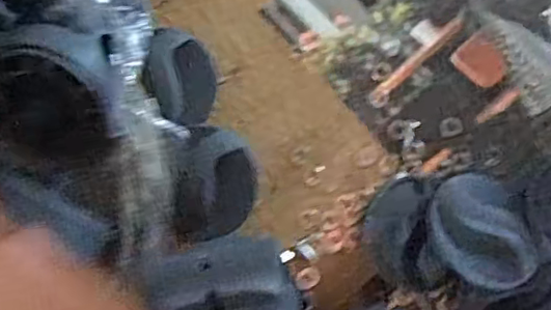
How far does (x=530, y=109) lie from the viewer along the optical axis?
354 millimetres

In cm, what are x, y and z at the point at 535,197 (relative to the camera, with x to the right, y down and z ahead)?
(12.8, 2.1, 32.8)

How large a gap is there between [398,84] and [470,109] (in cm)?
4.0

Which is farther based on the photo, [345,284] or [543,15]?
[543,15]

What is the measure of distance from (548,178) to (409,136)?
71mm

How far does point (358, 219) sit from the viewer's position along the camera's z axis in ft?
1.112

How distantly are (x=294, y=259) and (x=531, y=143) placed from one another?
139mm

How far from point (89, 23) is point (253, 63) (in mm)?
91

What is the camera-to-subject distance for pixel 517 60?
1.179ft

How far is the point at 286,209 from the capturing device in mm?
338

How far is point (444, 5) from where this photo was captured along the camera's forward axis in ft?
1.188

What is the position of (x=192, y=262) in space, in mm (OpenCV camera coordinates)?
(-37, 49, 290)

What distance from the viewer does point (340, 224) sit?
33.9cm

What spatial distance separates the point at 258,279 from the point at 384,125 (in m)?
0.118

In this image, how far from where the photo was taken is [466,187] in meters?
0.326

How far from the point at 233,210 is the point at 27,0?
0.143 metres

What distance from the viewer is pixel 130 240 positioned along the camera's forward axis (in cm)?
30.4

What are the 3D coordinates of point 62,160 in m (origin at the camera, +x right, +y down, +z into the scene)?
(-0.106, 0.003, 0.318)

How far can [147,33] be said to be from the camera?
0.312m
